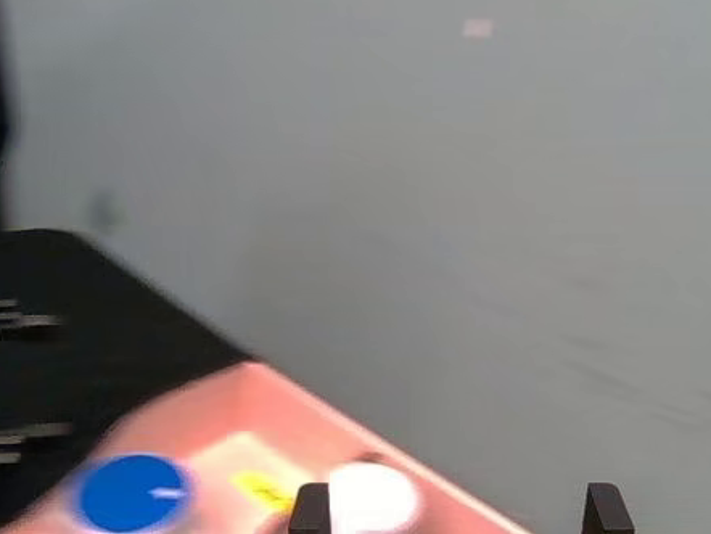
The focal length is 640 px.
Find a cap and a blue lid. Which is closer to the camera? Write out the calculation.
Cap: at (373, 502), depth: about 24.8 cm
Blue lid: at (131, 494), depth: about 28.8 cm
Depths: 24.8 < 28.8
Answer: cap
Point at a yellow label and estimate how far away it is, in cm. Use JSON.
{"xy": [263, 488], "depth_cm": 38.8}
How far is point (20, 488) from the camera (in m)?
0.450
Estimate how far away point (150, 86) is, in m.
0.682
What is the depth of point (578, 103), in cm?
41.2
